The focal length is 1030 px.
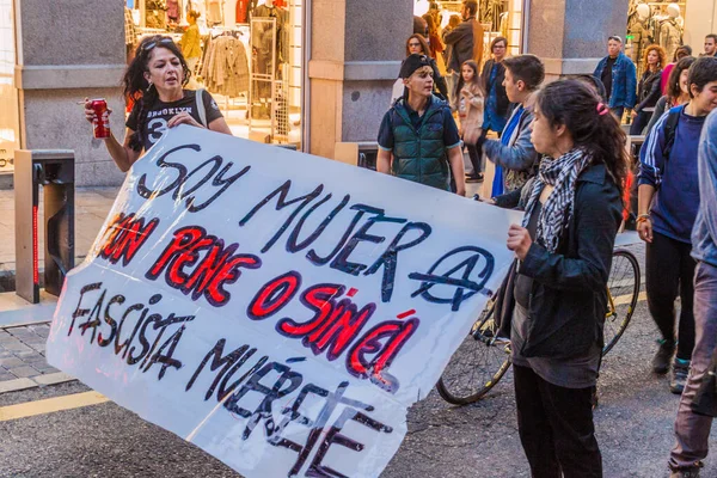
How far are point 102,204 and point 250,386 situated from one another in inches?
282

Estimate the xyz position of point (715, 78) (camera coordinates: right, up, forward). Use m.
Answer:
(1.77, 0.80, 5.10)

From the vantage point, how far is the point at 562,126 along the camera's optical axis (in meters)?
3.50

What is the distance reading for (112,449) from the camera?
4750mm

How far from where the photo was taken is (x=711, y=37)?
14.7m

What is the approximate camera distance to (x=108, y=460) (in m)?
4.63

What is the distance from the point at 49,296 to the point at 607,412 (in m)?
4.04

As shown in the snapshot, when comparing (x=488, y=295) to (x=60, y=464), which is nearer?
(x=488, y=295)

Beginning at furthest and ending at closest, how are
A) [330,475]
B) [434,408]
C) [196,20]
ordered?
[196,20] → [434,408] → [330,475]

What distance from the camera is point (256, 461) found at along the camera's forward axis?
3375mm

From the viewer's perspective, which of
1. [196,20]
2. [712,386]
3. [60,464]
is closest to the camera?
[712,386]

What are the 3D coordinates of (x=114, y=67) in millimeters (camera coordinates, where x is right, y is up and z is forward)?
(-2637, 1851, 11125)

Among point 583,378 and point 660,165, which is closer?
point 583,378

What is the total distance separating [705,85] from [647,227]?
2.65ft

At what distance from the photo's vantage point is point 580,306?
3510 millimetres

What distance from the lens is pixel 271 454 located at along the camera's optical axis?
11.0ft

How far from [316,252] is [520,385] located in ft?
2.95

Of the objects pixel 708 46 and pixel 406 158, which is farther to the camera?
pixel 708 46

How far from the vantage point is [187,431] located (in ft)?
12.0

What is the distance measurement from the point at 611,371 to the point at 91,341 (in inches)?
129

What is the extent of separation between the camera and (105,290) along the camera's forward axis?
427 centimetres

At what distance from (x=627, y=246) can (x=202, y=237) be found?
6291 millimetres

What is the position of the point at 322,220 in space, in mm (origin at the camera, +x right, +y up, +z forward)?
(-141, 72, 4000)
